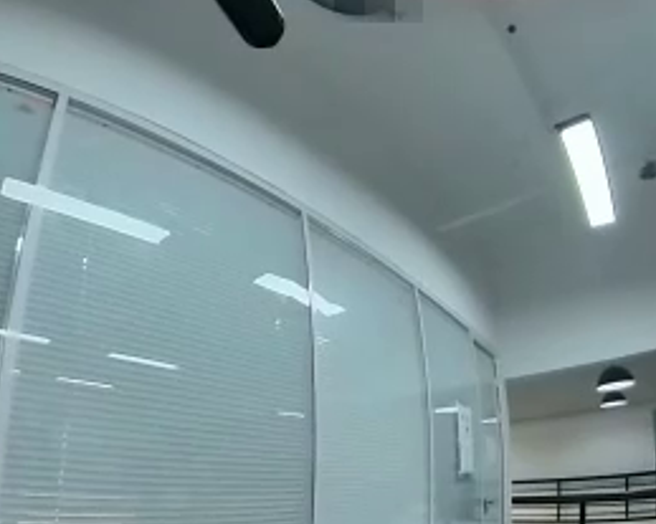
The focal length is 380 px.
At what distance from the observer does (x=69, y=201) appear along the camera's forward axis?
0.928 meters

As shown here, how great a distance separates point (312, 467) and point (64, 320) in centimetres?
107.3

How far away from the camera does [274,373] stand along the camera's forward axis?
4.466 ft

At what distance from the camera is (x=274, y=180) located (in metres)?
1.862

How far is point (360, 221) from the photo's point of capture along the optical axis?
2.437 meters

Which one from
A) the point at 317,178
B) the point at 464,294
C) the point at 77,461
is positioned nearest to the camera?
the point at 77,461

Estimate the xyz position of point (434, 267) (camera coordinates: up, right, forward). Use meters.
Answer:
(-0.025, 0.823, 3.264)

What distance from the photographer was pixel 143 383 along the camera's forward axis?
90.0cm

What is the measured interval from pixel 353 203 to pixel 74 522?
2187 mm

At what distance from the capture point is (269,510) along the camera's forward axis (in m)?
1.122

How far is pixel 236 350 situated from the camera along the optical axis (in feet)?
4.083

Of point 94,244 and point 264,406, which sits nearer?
point 94,244

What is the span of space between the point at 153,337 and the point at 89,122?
2.473ft

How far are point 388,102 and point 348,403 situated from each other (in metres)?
2.109

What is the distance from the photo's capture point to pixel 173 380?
98.7 centimetres

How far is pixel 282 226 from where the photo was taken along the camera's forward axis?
174.8 cm

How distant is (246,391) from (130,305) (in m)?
0.496

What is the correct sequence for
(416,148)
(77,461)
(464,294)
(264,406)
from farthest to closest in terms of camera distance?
(464,294) > (416,148) > (264,406) > (77,461)

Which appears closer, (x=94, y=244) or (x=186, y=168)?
(x=94, y=244)

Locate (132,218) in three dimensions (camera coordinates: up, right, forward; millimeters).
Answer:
(157, -568, 1089)

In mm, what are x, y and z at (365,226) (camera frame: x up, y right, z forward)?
(207, 223, 2469)

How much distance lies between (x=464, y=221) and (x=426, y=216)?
678 mm

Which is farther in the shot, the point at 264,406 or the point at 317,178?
the point at 317,178
